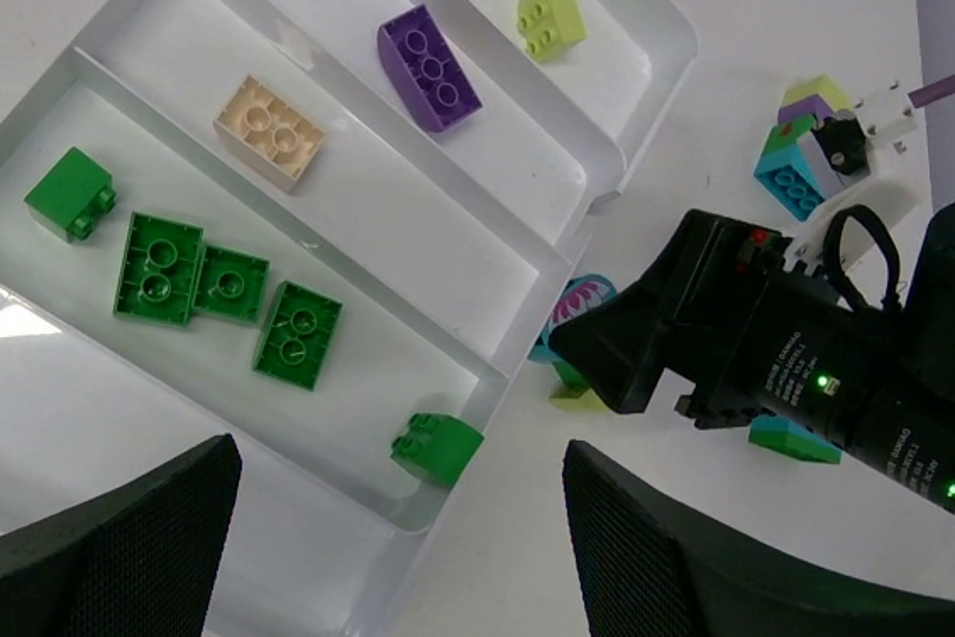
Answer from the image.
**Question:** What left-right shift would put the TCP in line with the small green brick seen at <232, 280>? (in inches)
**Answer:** Looks like 3.6 in left.

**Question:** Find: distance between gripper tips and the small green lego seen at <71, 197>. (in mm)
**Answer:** approx 215 mm

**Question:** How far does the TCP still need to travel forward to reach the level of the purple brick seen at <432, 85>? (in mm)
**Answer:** Close to 279 mm.

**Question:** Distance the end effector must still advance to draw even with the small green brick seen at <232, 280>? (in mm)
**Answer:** About 158 mm, forward only.

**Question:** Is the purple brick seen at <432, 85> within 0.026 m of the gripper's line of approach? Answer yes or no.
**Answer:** No.

